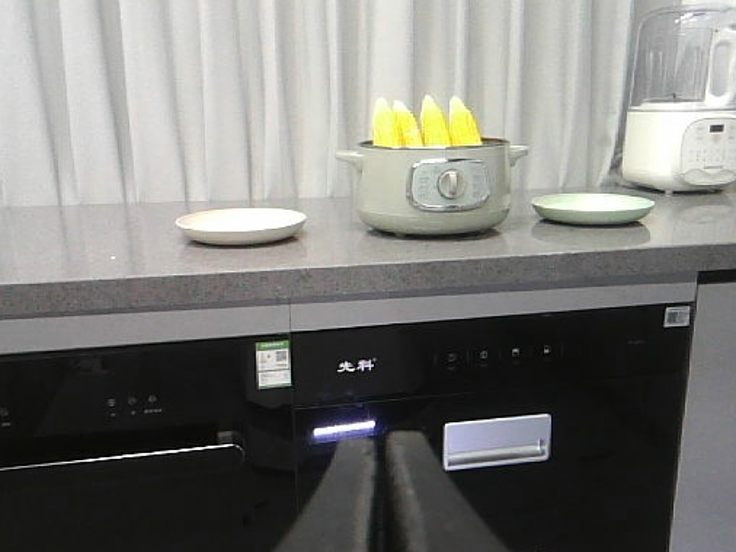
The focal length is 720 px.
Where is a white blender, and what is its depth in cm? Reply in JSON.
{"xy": [682, 133], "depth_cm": 145.4}
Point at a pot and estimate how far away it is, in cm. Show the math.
Pixel: (415, 188)
Endpoints: (357, 189), (509, 185)
Span in the image = √((509 − 357)² + (189 − 185)²) = 152 px
True span ≈ 22.6 cm
Depth = focal length × true span ÷ span in the image = 720 × 22.6 ÷ 152 = 107.1 cm
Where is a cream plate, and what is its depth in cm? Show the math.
Pixel: (573, 209)
Endpoints: (536, 209), (650, 209)
Span in the image = 650 − 536 = 114 px
True span ≈ 17.6 cm
Depth = focal length × true span ÷ span in the image = 720 × 17.6 ÷ 114 = 111.2 cm
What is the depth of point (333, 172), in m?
1.517
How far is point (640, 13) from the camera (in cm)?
163.2
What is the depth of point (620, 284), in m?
1.015
